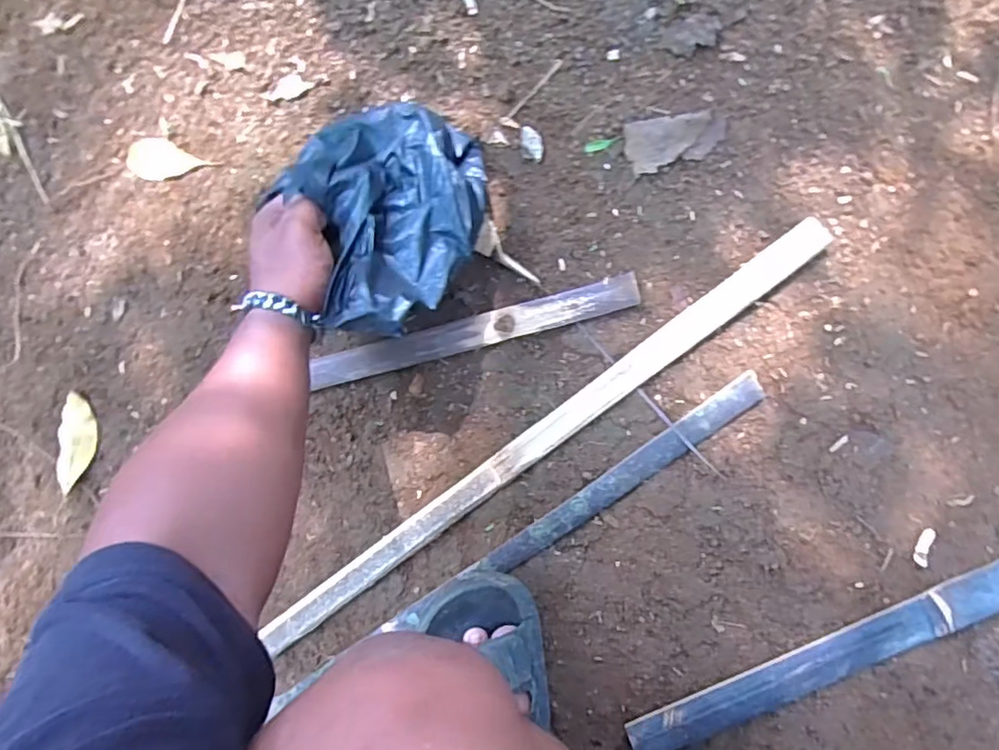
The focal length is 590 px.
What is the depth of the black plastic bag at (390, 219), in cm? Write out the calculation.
Endpoints: (384, 103), (384, 336)
Real size ~ 18.4 cm
Size in pixels = 336 - 103 = 233 px
Depth = focal length * real size / size in pixels = 590 * 18.4 / 233 = 46.6 cm
